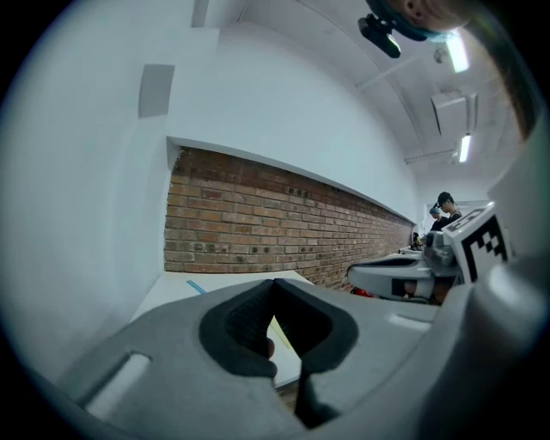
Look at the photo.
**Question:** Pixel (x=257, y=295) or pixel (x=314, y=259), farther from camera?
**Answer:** pixel (x=314, y=259)

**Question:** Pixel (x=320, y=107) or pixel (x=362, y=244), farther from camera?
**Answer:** pixel (x=362, y=244)

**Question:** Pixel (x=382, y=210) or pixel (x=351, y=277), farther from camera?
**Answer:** pixel (x=382, y=210)

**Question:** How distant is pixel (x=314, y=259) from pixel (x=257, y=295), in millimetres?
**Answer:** roughly 999 millimeters

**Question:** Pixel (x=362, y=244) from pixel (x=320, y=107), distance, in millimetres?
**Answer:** roughly 1429 millimeters

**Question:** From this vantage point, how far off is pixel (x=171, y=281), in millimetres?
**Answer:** roughly 476 millimeters

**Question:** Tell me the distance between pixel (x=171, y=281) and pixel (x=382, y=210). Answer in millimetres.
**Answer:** roughly 2406 millimeters

